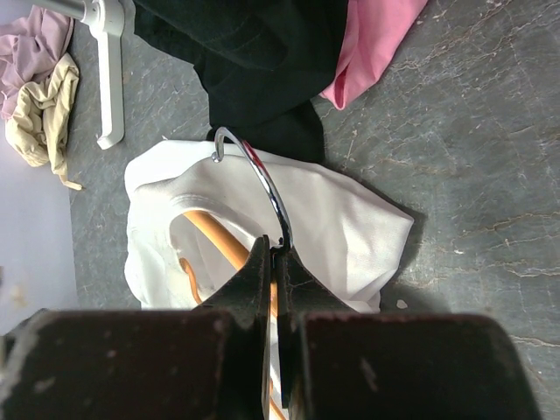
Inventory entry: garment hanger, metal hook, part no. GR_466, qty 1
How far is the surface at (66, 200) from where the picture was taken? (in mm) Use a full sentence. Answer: Seen from the camera, the surface at (66, 200) lies at a depth of 725 millimetres.
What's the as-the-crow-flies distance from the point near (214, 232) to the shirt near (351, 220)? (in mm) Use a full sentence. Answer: As the crow flies, the point near (214, 232) to the shirt near (351, 220) is 106 millimetres.
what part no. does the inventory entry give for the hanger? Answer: GR_466
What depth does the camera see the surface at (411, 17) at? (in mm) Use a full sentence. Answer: The surface at (411, 17) has a depth from the camera of 218 millimetres.
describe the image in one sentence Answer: A black gripper is at a shiny metal hook above an orange-brown hanger and a white garment on a grey veined surface, with other clothes around it.
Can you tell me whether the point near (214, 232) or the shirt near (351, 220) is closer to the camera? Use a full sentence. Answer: Looking at the point near (214, 232) and the shirt near (351, 220), what sits nearer the lens is the point near (214, 232).
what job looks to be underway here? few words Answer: putting a garment on a hanger
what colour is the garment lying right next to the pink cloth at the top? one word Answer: Black
